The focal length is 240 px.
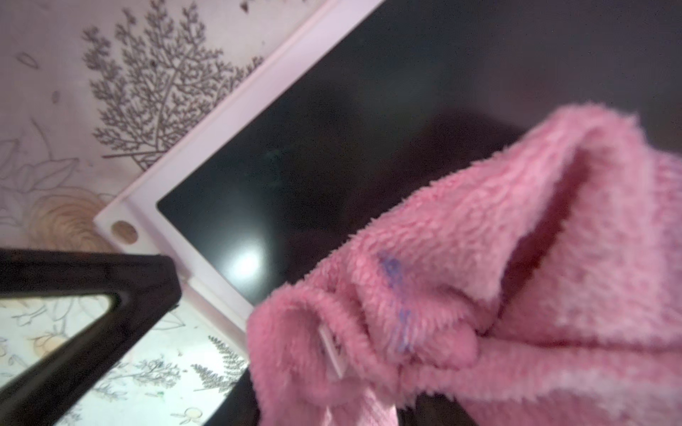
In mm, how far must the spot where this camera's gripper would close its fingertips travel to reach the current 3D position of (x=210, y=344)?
59

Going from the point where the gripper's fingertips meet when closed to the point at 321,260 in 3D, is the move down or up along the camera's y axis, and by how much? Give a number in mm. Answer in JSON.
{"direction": "up", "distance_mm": 33}

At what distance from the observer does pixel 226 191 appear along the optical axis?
8.0 centimetres

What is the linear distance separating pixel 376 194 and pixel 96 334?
9.0 cm

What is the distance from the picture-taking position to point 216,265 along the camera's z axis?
0.088 metres

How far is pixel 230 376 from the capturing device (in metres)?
0.114

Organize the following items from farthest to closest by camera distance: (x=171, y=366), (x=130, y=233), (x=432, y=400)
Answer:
(x=171, y=366) → (x=130, y=233) → (x=432, y=400)

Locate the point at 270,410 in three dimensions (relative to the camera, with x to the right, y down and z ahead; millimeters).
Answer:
(-18, 48, 62)

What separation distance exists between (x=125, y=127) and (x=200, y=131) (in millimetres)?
24

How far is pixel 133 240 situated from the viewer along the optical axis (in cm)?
8.4

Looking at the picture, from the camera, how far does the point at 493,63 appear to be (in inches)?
2.76

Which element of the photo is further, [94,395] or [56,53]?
[94,395]

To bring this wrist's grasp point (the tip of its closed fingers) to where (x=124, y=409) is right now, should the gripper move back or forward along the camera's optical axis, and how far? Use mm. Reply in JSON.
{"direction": "forward", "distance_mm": 22}

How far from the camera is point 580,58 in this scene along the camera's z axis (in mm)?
71

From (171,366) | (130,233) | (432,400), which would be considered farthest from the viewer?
(171,366)

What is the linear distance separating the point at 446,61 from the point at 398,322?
0.071 m

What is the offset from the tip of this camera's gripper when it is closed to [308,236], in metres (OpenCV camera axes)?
(-0.012, -0.042, -0.009)

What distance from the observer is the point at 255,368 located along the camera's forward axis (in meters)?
0.063

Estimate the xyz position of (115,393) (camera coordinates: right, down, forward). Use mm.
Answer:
(-107, 81, 114)

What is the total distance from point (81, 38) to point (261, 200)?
6.5 centimetres

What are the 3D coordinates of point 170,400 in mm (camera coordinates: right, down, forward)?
(-83, 87, 117)

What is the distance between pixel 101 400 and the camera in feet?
0.376

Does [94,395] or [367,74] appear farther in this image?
[94,395]

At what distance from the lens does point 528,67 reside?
0.233 feet

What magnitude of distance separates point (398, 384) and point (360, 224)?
0.046 meters

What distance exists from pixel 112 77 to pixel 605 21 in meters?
0.146

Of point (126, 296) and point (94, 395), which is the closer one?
point (126, 296)
